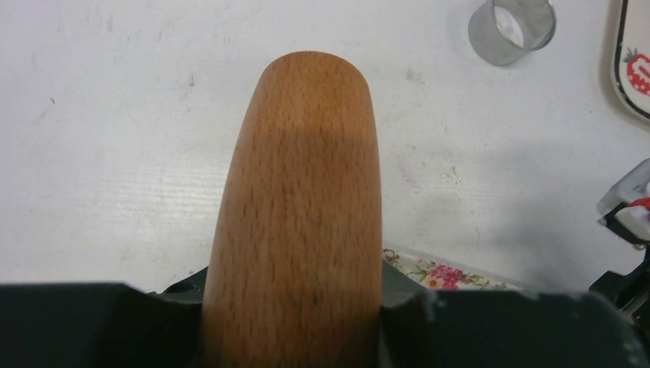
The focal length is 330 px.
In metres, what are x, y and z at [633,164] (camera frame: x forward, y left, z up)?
(0.356, -0.337, 0.026)

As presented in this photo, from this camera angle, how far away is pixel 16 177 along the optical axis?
22.6cm

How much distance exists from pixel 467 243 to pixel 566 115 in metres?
0.18

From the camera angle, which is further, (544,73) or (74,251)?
(544,73)

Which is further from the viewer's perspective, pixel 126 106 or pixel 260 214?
pixel 126 106

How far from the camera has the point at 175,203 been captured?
9.74 inches

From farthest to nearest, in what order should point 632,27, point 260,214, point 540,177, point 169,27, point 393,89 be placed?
point 632,27 > point 540,177 > point 393,89 > point 169,27 > point 260,214

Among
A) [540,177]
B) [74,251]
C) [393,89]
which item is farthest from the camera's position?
[540,177]

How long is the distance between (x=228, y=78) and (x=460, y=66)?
0.22 m

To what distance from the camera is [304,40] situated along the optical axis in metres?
0.29

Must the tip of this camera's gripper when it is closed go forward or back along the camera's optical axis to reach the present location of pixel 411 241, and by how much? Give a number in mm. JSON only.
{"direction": "forward", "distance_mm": 137}

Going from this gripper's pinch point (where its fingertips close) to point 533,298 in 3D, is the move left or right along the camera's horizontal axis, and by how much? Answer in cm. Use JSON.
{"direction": "right", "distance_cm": 2.6}

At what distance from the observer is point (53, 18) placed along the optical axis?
24.3 centimetres

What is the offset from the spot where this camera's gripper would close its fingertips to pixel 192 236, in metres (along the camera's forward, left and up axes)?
(0.098, 0.093, -0.019)

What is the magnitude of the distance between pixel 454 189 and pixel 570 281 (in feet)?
0.50

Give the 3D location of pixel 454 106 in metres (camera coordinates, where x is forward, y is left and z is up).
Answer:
(0.313, -0.125, 0.078)

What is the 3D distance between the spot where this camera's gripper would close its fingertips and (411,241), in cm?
16.2

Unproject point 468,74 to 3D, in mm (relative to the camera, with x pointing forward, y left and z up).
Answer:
(321, -142, 110)

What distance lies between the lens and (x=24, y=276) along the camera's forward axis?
0.22 m

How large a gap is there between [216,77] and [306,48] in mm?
80

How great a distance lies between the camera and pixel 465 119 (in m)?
0.31

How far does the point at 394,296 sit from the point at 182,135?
23.1cm

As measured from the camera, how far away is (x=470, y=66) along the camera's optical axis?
322mm

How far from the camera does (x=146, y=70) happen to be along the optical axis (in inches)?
9.98

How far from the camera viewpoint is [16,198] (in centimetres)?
22.5

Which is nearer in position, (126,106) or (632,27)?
(126,106)

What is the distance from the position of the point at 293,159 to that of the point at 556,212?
1.155ft
